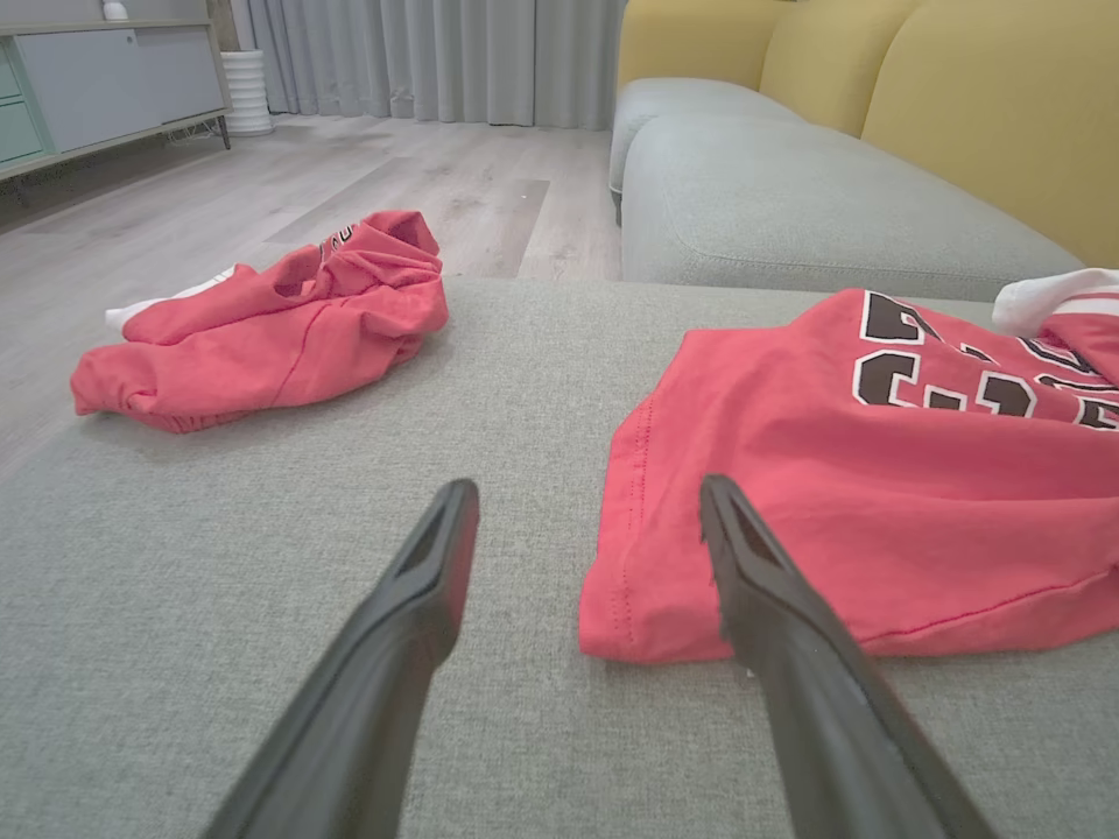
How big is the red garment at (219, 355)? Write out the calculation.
Real size ≈ 20.3 cm
Endpoints: (77, 410), (438, 273)
Apparent size = √((438 − 77)² + (410 − 273)²) = 386 px
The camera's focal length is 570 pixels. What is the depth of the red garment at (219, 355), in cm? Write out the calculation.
Distance from the camera = focal length × real size / apparent size = 570 × 20.3 / 386 = 30.0 cm
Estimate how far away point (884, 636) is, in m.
0.184
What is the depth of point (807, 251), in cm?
66.6
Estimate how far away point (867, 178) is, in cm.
88.4
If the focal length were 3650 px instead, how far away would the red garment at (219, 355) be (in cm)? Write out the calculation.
Distance from the camera = focal length × real size / apparent size = 3650 × 20.3 / 386 = 192.0 cm
